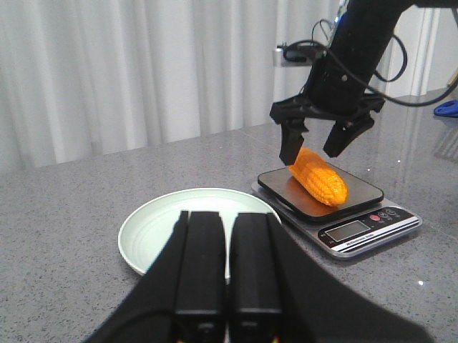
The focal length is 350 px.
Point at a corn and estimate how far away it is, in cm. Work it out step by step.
Location: (310, 171)
Endpoints: (307, 190), (330, 167)
Span in the image = √((330 - 307)² + (190 - 167)²) = 33 px
Physical span ≈ 4.4 cm
Distance from the camera = focal length × physical span / span in the image = 350 × 4.4 / 33 = 46.7 cm
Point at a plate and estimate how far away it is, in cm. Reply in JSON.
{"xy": [145, 231], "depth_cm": 45.7}
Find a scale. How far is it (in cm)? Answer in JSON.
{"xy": [348, 229], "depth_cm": 42.8}
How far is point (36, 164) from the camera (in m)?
0.713
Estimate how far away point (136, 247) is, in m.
0.426
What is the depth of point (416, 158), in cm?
67.7
